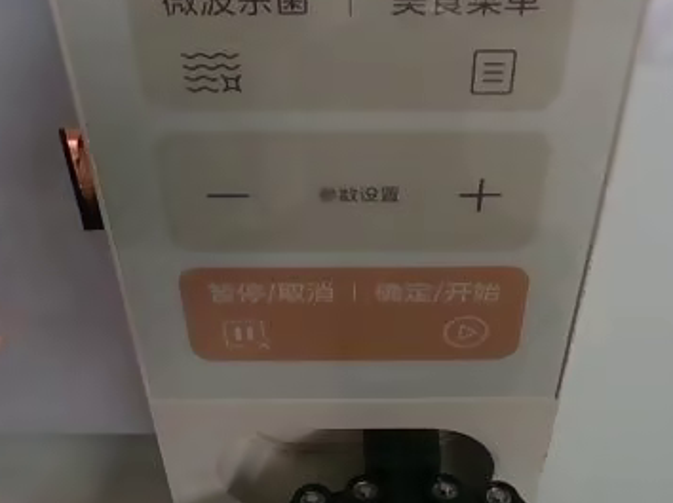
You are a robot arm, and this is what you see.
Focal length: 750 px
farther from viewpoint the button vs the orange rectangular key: the button
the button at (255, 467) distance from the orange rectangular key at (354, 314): 5.1 centimeters
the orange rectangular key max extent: 5.9 centimeters
